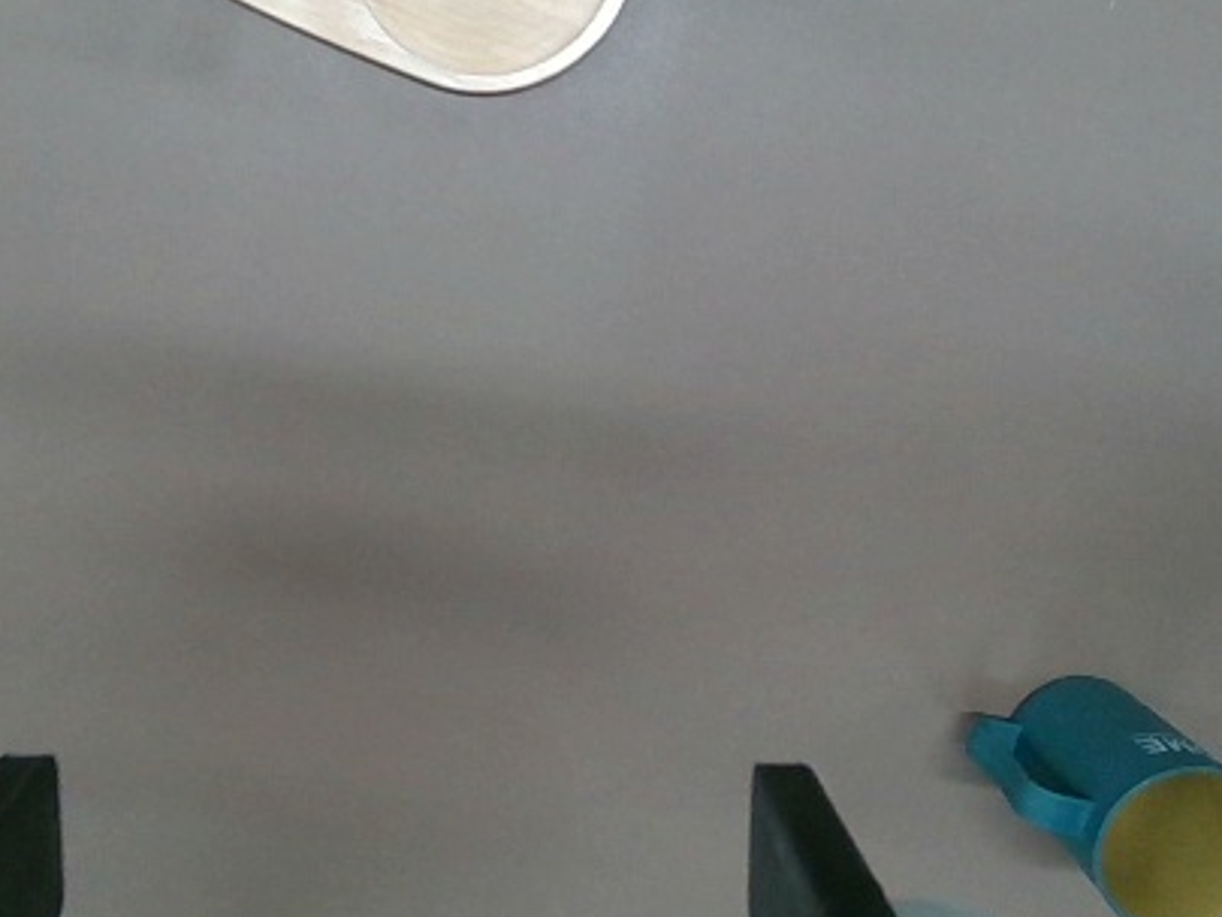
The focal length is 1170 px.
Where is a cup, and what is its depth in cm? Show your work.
Pixel: (1169, 828)
Edges: (1075, 852), (1188, 739)
Apparent size = sqrt((1188 - 1075)^2 + (852 - 739)^2) = 160 px
Physical size: about 7.1 cm
Distance from the camera = focal length * physical size / apparent size = 1170 * 7.1 / 160 = 51.9 cm
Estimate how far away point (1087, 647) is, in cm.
58.2
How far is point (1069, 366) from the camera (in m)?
0.56
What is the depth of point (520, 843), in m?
0.59
